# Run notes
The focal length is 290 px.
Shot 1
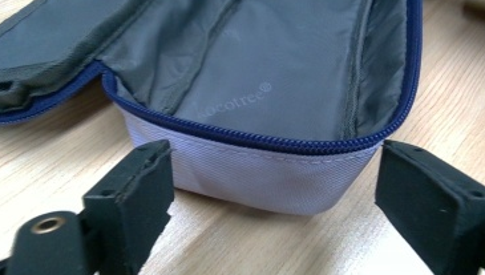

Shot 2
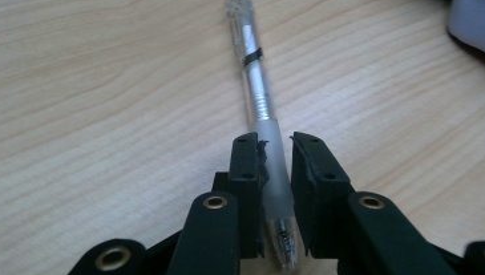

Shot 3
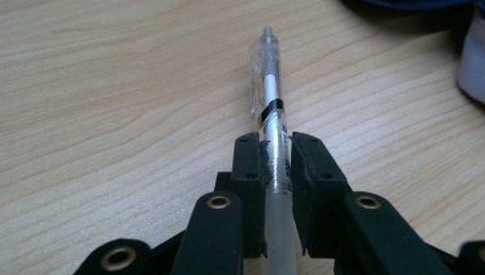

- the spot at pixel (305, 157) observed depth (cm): 8.5
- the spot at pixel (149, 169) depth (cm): 13.2
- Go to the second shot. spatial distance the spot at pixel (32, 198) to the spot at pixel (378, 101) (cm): 15.1
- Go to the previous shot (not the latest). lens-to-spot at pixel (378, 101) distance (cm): 13.3
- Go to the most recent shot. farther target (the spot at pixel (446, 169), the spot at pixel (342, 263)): spot at pixel (446, 169)
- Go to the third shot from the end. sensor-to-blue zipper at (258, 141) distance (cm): 8.0
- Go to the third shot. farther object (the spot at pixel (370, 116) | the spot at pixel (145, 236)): spot at pixel (370, 116)
